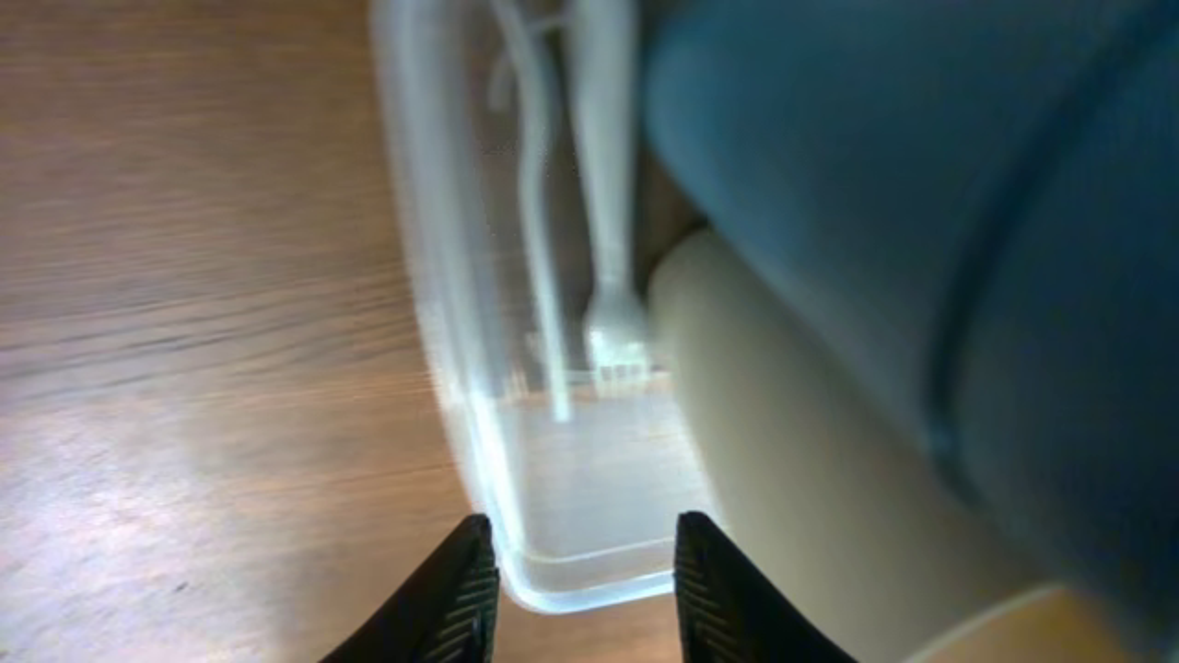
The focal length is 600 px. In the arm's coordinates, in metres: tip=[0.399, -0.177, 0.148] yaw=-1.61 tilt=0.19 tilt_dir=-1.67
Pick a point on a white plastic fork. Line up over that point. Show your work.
White plastic fork: at (619, 315)
Where the gripper would land: (514, 241)
Offset right in the picture: about 0.041 m
Offset up in the picture: about -0.033 m
Picture right, in the arm's axes = (cos(yaw), sin(yaw)) = (cos(-1.61), sin(-1.61)) = (-0.039, -0.999)
Picture up, in the arm's axes = (-sin(yaw), cos(yaw)) = (0.999, -0.039)
Move = offset right * picture right + offset up * picture up = 0.041 * (-0.039, -0.999) + (-0.033) * (0.999, -0.039) = (-0.035, -0.040) m
Goal = tip + move = (0.399, -0.177) + (-0.035, -0.040) = (0.364, -0.217) m
Distance to move = sqrt((-0.035)^2 + (-0.040)^2) = 0.053 m
Lined up already (within 0.02 m)? 0.053 >= 0.02, so no
